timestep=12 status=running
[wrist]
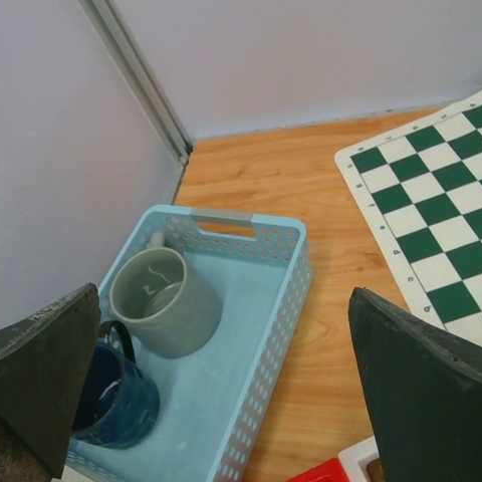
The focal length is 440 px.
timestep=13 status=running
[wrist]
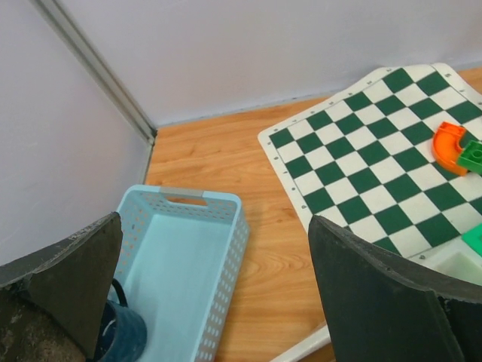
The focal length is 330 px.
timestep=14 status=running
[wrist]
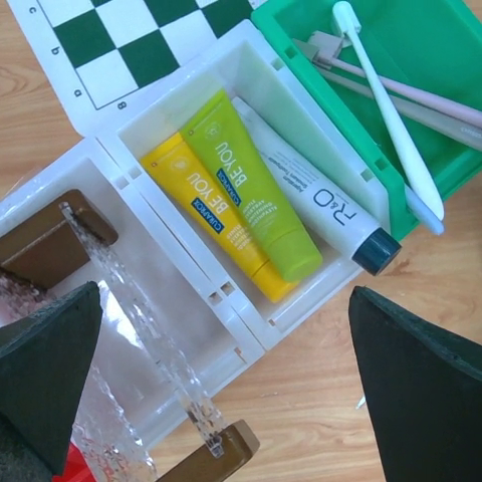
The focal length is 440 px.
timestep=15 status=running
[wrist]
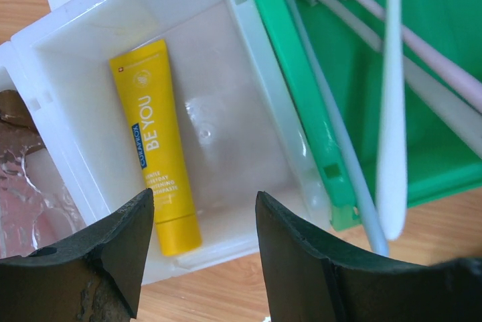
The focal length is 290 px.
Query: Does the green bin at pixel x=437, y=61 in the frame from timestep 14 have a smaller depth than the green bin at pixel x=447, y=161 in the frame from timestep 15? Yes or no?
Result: No.
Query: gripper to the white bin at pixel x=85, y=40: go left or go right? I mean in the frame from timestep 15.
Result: left
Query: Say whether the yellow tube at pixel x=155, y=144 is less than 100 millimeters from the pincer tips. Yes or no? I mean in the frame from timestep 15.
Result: Yes.
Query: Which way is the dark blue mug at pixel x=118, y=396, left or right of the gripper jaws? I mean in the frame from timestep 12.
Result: left
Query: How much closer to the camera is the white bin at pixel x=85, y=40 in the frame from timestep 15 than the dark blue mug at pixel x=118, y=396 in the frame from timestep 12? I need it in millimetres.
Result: 227
